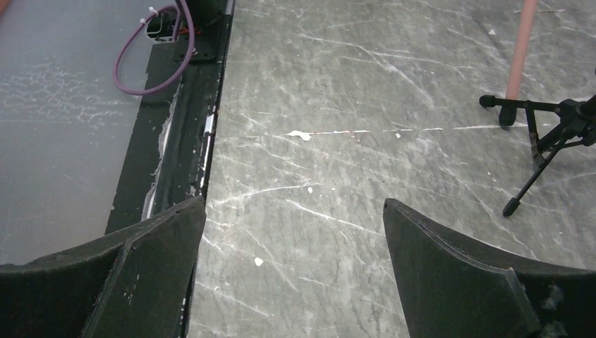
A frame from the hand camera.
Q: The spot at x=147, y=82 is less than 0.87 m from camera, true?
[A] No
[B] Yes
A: [B] Yes
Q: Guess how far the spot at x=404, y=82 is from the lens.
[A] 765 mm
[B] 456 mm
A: [B] 456 mm
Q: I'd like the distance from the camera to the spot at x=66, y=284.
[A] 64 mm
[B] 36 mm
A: [A] 64 mm
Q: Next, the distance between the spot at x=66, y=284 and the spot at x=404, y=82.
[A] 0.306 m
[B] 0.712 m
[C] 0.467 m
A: [C] 0.467 m
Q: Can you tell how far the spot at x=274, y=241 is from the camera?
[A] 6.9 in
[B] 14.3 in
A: [B] 14.3 in
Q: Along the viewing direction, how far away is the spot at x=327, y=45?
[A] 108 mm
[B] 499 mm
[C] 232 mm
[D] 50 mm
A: [B] 499 mm
